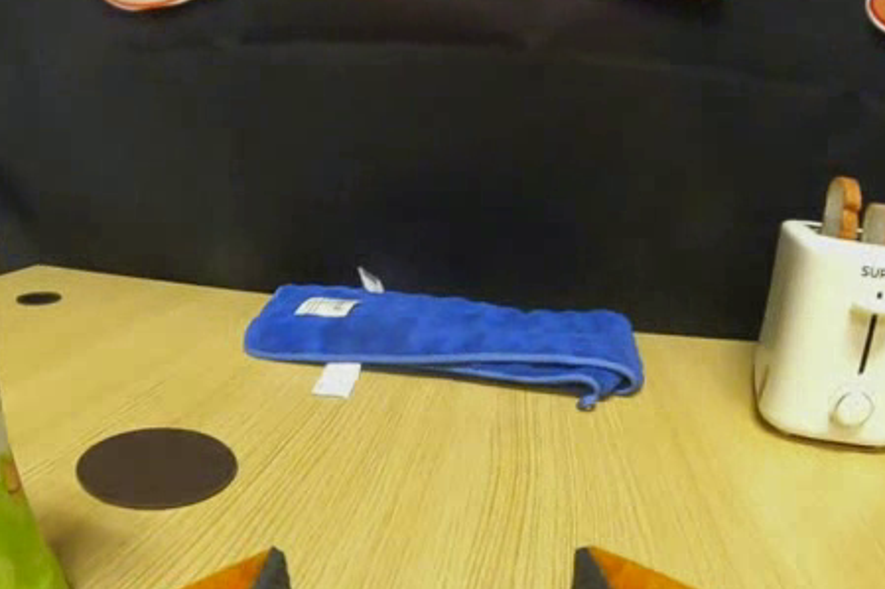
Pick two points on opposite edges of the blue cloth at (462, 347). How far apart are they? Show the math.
Real size ≈ 34.0 cm
Endpoints: (247, 328), (642, 364)
Size in the image = √((642 − 247)² + (364 − 328)²) = 397 px
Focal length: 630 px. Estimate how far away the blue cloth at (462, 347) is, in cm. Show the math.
Depth = focal length × real size ÷ size in the image = 630 × 34.0 ÷ 397 = 54.0 cm
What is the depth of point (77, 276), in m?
0.749
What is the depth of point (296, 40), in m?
0.606
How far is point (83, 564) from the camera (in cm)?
22.1
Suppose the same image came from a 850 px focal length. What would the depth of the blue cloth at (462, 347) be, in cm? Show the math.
Depth = focal length × real size ÷ size in the image = 850 × 34.0 ÷ 397 = 72.8 cm
